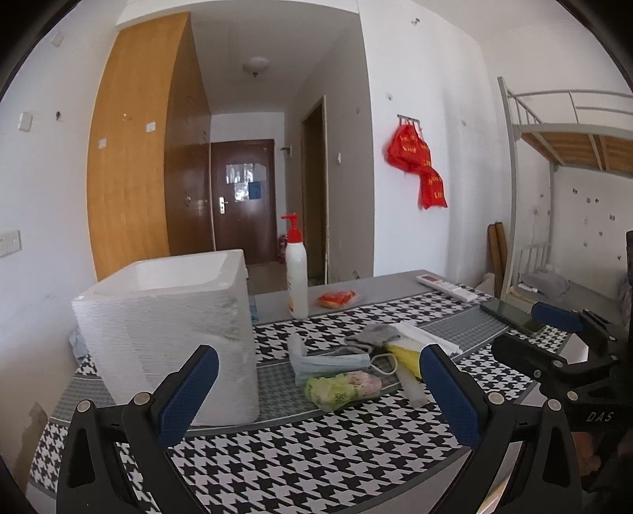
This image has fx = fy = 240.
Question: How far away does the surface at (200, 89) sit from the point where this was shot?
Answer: around 1865 millimetres

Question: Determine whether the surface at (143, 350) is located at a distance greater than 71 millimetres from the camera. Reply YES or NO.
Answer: YES

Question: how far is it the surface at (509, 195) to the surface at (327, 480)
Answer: around 2887 millimetres

